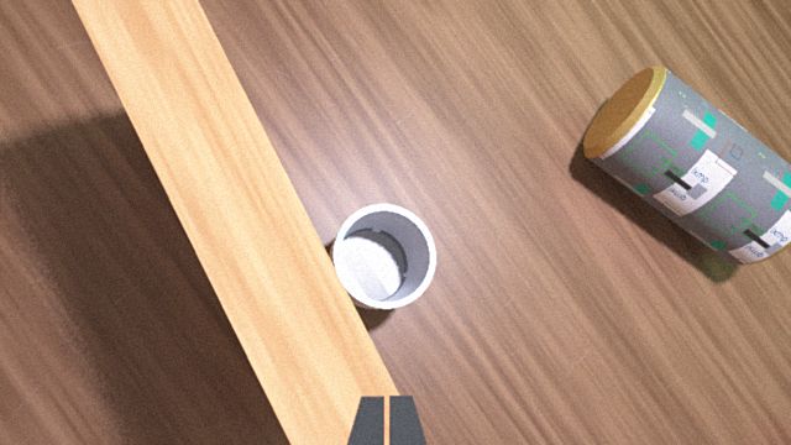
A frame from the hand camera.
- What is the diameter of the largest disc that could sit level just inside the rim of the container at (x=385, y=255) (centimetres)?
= 5
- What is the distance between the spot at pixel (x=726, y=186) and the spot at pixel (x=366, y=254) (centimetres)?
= 20
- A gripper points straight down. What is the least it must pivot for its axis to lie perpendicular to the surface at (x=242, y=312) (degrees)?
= 0
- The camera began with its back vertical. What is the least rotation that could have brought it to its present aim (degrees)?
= 72
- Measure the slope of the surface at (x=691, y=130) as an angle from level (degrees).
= 13
